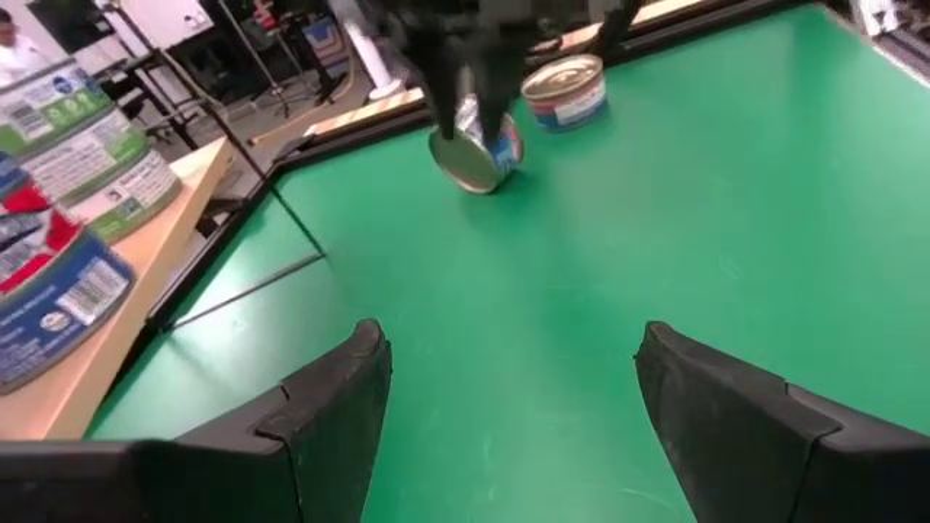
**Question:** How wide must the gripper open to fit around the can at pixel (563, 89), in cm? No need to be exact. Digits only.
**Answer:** 8

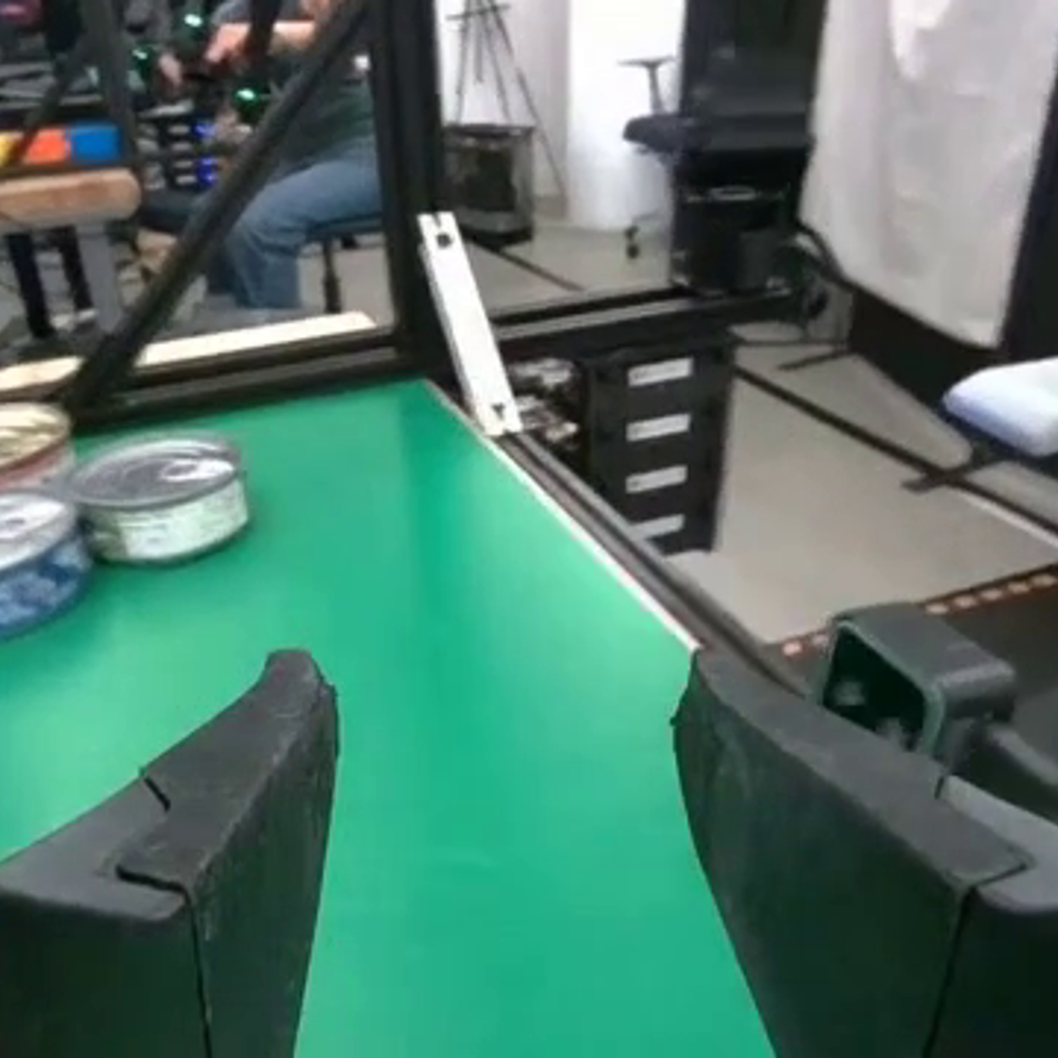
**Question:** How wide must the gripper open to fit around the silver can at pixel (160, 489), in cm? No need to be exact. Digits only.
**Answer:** 7

